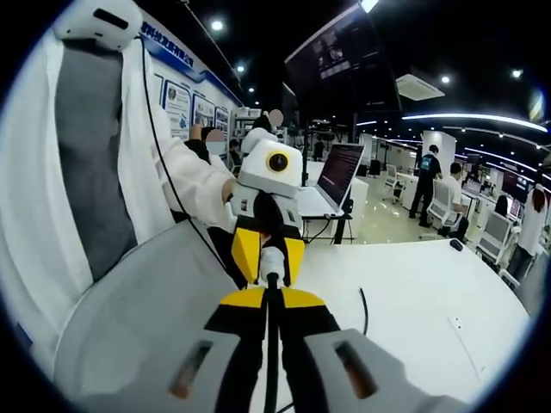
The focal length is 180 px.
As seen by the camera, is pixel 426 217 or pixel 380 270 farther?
pixel 426 217

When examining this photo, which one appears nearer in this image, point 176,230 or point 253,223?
point 253,223

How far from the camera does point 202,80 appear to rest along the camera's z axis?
7.380 ft

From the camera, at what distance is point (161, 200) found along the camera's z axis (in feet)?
0.959

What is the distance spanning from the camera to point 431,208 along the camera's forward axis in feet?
6.474

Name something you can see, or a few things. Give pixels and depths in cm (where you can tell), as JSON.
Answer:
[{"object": "small pale gland", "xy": [270, 258], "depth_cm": 15.0}, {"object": "black cable", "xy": [272, 340]}]

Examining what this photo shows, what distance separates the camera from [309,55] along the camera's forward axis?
523 mm

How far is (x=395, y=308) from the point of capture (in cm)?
35.1

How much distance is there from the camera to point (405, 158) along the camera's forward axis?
452.5cm

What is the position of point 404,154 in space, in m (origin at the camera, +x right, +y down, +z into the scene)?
(4.084, -1.688, 4.520)

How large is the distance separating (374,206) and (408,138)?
319.1 cm

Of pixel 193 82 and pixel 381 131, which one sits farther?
pixel 381 131

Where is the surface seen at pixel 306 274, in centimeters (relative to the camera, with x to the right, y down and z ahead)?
(9.1, 19.9, 51.2)

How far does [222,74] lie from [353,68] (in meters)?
3.560

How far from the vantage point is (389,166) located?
3.750m

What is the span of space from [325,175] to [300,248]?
680mm

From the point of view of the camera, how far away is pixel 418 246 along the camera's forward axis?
25.09 inches

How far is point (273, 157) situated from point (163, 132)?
26.6 cm
